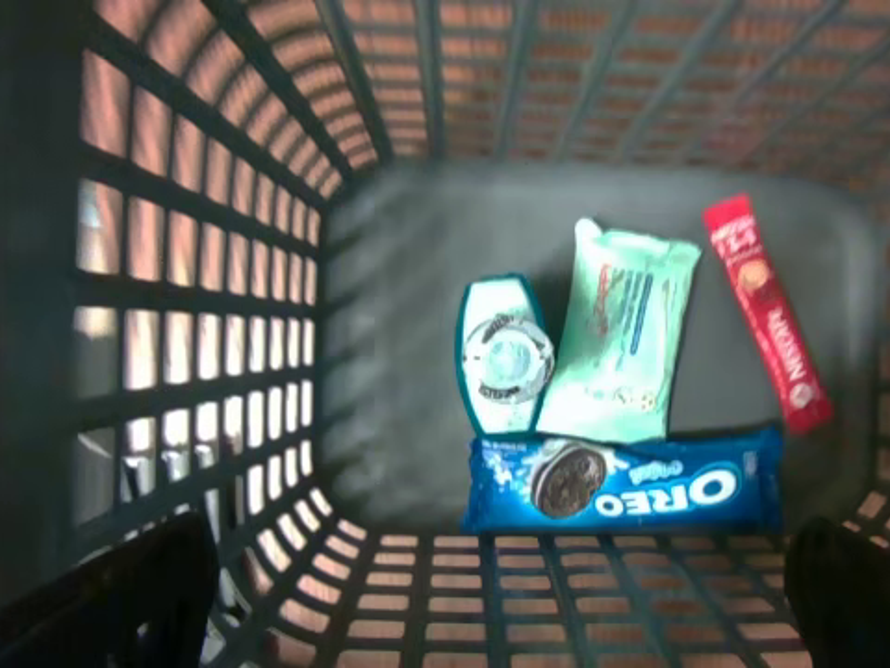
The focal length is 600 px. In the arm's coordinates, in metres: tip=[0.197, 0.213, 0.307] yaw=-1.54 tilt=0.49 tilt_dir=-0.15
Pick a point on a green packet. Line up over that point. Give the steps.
Green packet: at (607, 401)
Spot straight below the gripper: (450, 398)
Offset right in the picture: about 0.094 m
Offset up in the picture: about 0.000 m
Picture right, in the arm's axes = (cos(yaw), sin(yaw)) = (cos(-1.54), sin(-1.54)) = (0.031, -1.000)
Picture up, in the arm's axes = (-sin(yaw), cos(yaw)) = (1.000, 0.031)
Move = offset right * picture right + offset up * picture up = 0.094 * (0.031, -1.000) + 0.000 * (1.000, 0.031) = (0.003, -0.094) m
Goal = tip + move = (0.197, 0.213) + (0.003, -0.094) = (0.200, 0.119) m
Distance to move = sqrt(0.003^2 + (-0.094)^2) = 0.094 m
Already lined up (within 0.02 m)? 0.094 >= 0.02, so no
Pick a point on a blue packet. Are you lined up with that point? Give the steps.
Blue packet: at (557, 483)
Spot straight below the gripper: (450, 398)
Offset right in the picture: about 0.063 m
Offset up in the picture: about -0.048 m
Picture right, in the arm's axes = (cos(yaw), sin(yaw)) = (cos(-1.54), sin(-1.54)) = (0.031, -1.000)
Picture up, in the arm's axes = (-sin(yaw), cos(yaw)) = (1.000, 0.031)
Move = offset right * picture right + offset up * picture up = 0.063 * (0.031, -1.000) + (-0.048) * (1.000, 0.031) = (-0.046, -0.064) m
Goal = tip + move = (0.197, 0.213) + (-0.046, -0.064) = (0.151, 0.149) m
Distance to move = sqrt((-0.046)^2 + (-0.064)^2) = 0.079 m
Lined up (within 0.02 m)? 0.079 >= 0.02, so no
